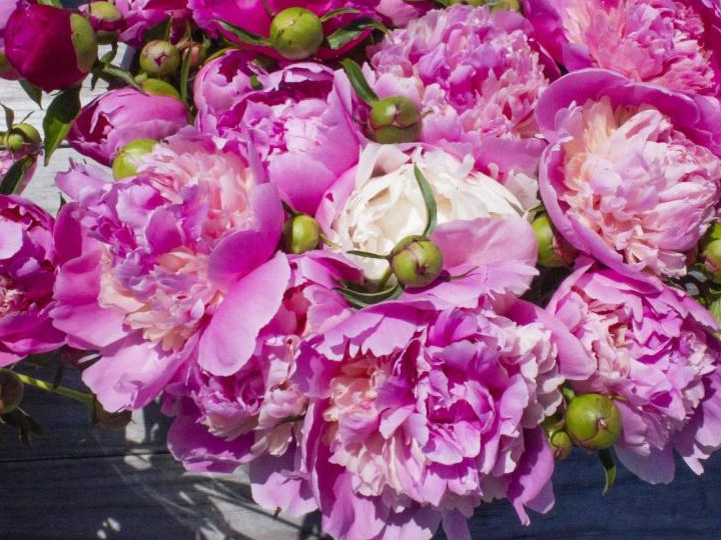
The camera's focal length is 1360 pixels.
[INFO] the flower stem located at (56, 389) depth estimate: 78 centimeters
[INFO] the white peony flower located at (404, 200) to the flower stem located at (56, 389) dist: 24 centimeters
